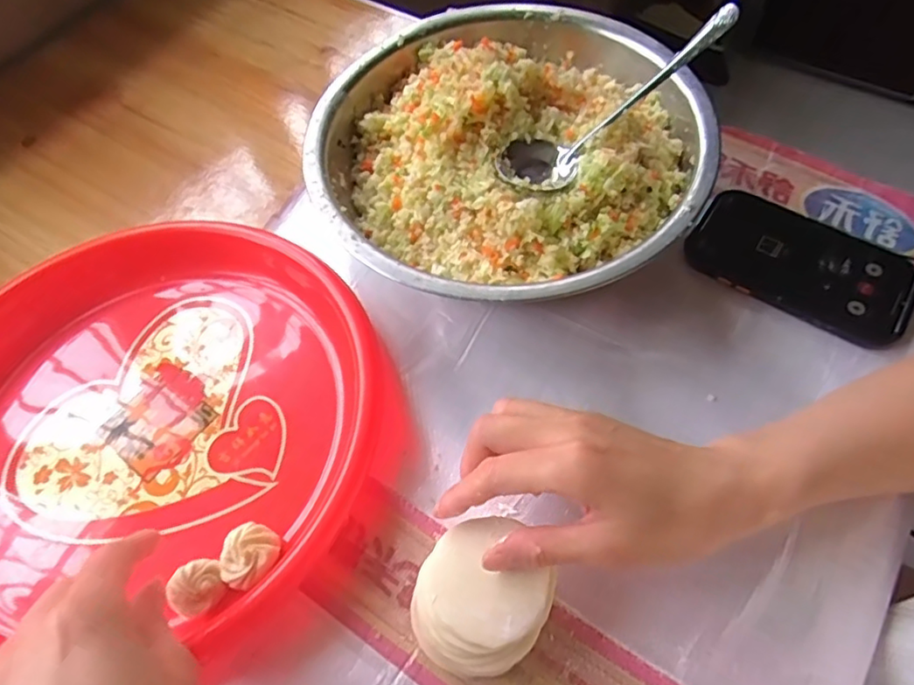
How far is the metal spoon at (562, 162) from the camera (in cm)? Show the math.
Edges: (496, 171), (740, 13)
Actual span across the line of sight ≈ 18.7 cm
Span in pixels = √((740 - 496)² + (171 - 13)²) = 291 px
Focal length ≈ 570 px
Distance from the camera = focal length × actual span / span in pixels = 570 × 18.7 / 291 = 36.6 cm
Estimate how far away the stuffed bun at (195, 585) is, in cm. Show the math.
Edges: (165, 588), (225, 588)
Actual span across the line of sight ≈ 3.3 cm
Span in pixels = 225 - 165 = 60 px
Distance from the camera = focal length × actual span / span in pixels = 570 × 3.3 / 60 = 31.4 cm
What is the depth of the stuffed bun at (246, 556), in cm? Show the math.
Edges: (222, 581), (273, 530)
Actual span across the line of sight ≈ 4.1 cm
Span in pixels = √((273 - 222)² + (581 - 530)²) = 72 px
Distance from the camera = focal length × actual span / span in pixels = 570 × 4.1 / 72 = 32.5 cm
